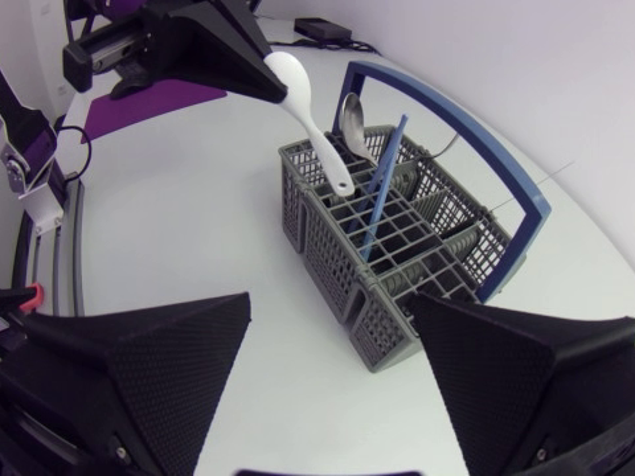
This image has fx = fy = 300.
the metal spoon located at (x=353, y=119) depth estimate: 24.8 centimeters
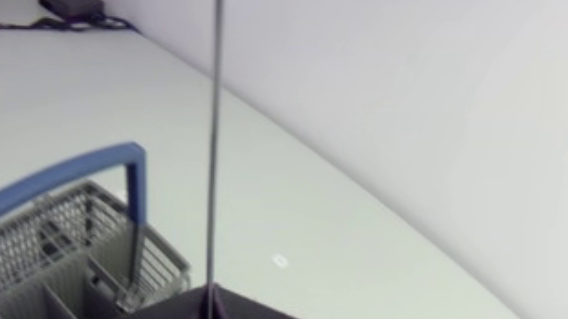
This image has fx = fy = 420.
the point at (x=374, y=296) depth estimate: 55.0 centimeters
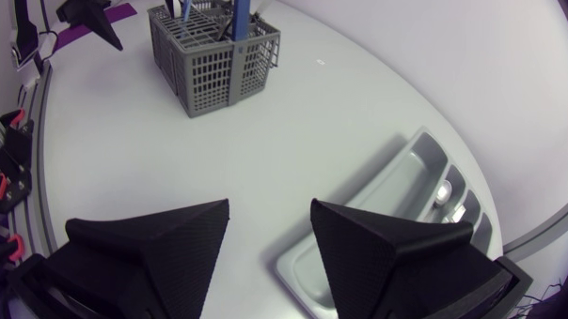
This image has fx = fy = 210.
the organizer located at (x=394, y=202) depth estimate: 30.0 centimeters
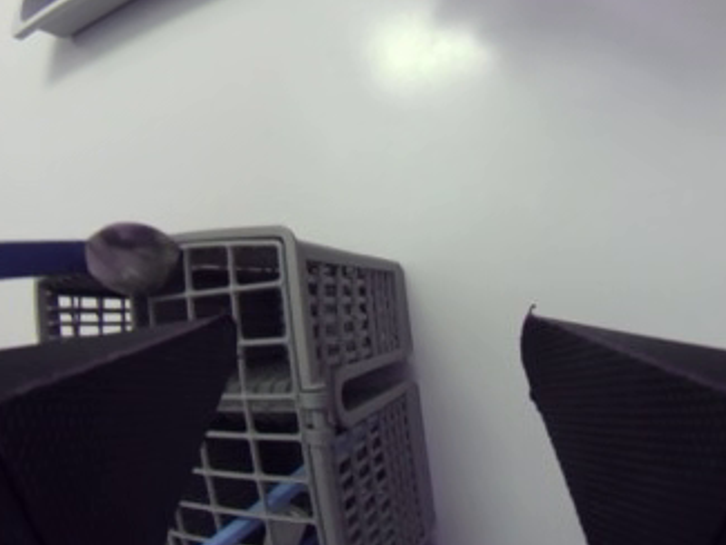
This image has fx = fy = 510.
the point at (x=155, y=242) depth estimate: 15.8 centimeters
